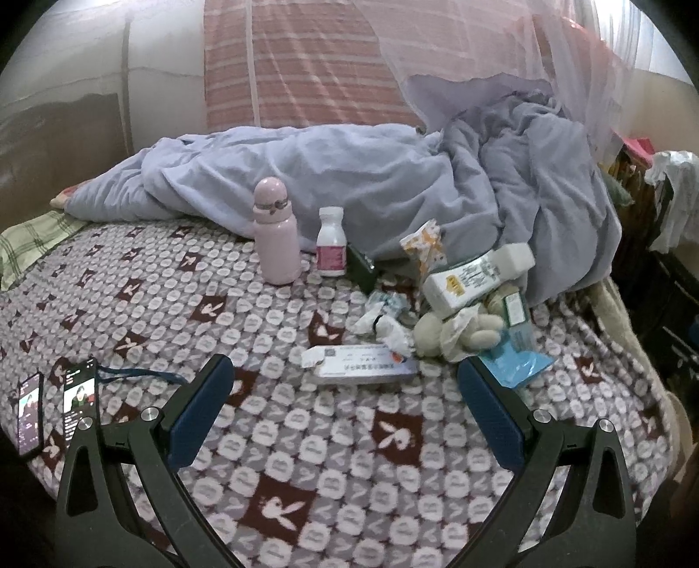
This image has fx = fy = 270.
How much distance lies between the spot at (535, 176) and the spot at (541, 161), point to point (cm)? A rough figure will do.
Roughly 3 centimetres in a straight line.

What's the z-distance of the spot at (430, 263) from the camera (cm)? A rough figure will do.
I'd say 34 centimetres.

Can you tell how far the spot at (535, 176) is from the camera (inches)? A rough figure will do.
12 inches, roughly.

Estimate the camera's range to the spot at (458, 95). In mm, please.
389 millimetres.

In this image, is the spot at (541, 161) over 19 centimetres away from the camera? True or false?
true

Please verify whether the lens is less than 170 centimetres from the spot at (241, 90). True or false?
true

